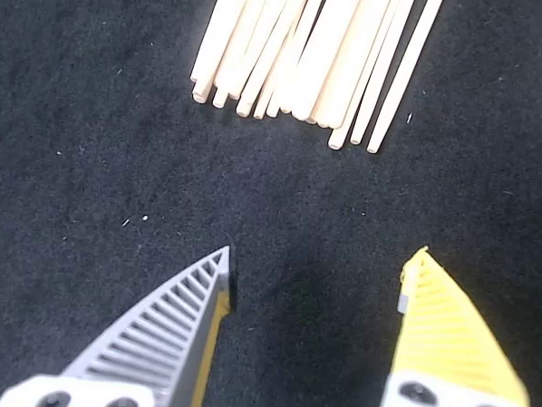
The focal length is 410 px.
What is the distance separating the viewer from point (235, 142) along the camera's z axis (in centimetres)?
16.7

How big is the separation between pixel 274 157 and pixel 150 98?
6.1 cm

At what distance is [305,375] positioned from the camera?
142 millimetres

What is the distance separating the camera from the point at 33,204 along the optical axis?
0.167 meters

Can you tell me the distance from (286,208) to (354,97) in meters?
0.052

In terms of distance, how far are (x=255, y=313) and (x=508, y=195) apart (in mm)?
101

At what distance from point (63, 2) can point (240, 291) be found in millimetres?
163

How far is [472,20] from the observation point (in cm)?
17.4

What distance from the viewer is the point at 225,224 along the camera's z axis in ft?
0.518

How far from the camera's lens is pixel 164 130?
0.171m

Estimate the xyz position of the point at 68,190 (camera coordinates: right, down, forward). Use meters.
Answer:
(-0.083, -0.005, 0.167)

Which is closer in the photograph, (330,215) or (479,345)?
(479,345)

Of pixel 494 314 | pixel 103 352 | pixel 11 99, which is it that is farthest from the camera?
pixel 11 99

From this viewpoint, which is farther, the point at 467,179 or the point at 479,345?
the point at 467,179

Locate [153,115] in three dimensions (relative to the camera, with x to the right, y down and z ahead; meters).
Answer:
(-0.050, -0.037, 0.173)

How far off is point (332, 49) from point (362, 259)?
0.084 metres

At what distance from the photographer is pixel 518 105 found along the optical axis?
0.162 meters

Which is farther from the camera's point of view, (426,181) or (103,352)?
(426,181)

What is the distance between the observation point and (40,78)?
0.602 ft

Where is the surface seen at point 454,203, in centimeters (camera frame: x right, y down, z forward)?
(6.7, 0.0, 15.4)

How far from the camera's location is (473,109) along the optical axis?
0.163 meters

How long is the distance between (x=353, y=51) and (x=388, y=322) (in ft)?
0.343

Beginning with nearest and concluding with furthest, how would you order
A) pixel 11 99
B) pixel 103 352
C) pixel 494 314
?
pixel 103 352
pixel 494 314
pixel 11 99
